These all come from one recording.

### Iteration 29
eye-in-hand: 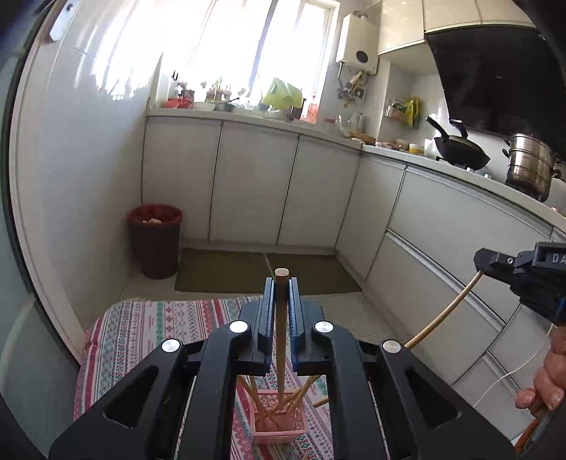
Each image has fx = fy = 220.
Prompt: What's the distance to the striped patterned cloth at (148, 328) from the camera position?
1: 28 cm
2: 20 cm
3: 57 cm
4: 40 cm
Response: 4: 40 cm

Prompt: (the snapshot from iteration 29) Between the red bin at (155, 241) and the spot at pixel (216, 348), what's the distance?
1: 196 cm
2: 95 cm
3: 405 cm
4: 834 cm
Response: 2: 95 cm

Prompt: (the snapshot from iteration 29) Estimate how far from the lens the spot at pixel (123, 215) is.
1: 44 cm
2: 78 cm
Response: 2: 78 cm


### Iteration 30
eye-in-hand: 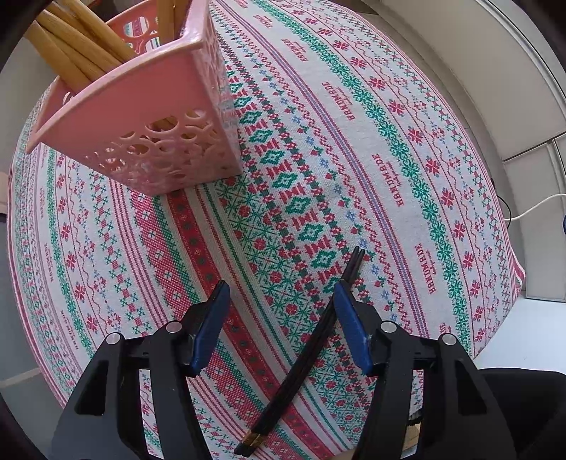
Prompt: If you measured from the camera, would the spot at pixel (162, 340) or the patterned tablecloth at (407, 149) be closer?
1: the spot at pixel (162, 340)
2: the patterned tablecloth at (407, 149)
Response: 1: the spot at pixel (162, 340)

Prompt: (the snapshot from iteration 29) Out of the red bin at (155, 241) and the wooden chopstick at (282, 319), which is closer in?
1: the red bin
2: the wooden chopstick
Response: 2: the wooden chopstick

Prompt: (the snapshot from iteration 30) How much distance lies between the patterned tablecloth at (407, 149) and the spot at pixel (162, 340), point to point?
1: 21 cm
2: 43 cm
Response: 1: 21 cm

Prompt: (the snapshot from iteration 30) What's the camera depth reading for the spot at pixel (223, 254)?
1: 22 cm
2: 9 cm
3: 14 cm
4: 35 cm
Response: 3: 14 cm

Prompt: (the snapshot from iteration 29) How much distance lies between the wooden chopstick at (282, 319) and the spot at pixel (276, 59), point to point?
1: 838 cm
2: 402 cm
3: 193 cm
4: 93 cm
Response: 3: 193 cm

